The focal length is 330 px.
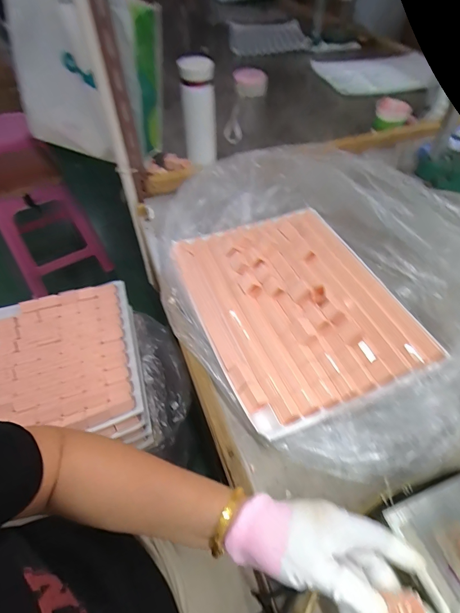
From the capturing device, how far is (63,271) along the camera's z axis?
5.128 ft

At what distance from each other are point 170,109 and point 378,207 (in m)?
0.669

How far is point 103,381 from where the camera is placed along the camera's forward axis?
578 millimetres

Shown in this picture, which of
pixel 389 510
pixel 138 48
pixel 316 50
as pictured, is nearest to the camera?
pixel 389 510

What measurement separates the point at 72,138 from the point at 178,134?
326 mm

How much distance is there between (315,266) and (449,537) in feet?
1.267

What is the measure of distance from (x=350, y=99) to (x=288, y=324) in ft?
2.998

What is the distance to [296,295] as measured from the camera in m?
0.518

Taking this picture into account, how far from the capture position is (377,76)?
1127 mm

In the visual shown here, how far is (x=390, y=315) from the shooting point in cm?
50.8

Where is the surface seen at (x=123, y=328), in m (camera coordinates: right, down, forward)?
(-0.204, 0.043, 0.644)

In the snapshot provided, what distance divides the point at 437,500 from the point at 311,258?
37.3cm

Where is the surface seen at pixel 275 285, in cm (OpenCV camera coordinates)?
(7.2, -3.3, 53.0)

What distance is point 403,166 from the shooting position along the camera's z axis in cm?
88.2

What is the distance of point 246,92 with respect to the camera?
0.681 meters

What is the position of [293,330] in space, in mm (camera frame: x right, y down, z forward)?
(92, 35, 484)

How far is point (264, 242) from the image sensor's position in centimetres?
60.0

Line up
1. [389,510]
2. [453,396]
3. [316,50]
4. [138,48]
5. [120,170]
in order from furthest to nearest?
1. [316,50]
2. [120,170]
3. [138,48]
4. [453,396]
5. [389,510]

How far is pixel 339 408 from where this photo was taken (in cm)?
42.2

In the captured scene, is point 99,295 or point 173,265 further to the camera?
point 99,295

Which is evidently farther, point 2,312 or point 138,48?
point 2,312

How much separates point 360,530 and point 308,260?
0.400 metres
